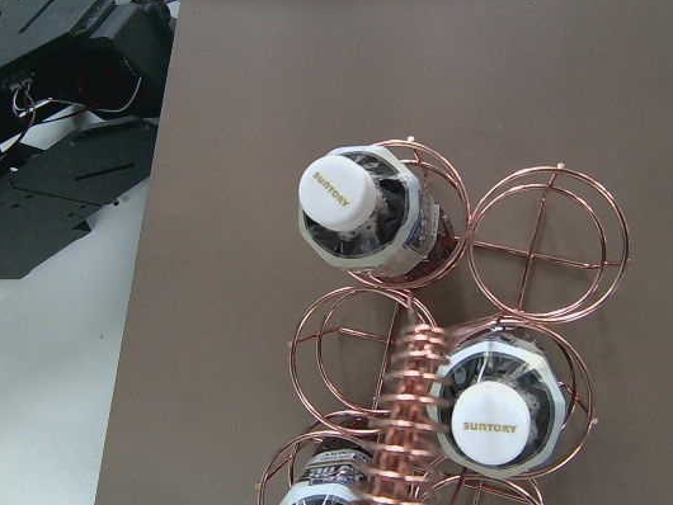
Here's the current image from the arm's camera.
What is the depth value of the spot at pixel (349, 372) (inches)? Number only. 18
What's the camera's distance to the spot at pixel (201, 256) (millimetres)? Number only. 492
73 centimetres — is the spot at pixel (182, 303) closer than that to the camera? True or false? True.
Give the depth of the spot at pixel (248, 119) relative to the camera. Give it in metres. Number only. 0.49
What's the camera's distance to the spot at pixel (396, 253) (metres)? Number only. 0.28
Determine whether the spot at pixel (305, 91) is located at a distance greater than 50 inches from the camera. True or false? False.
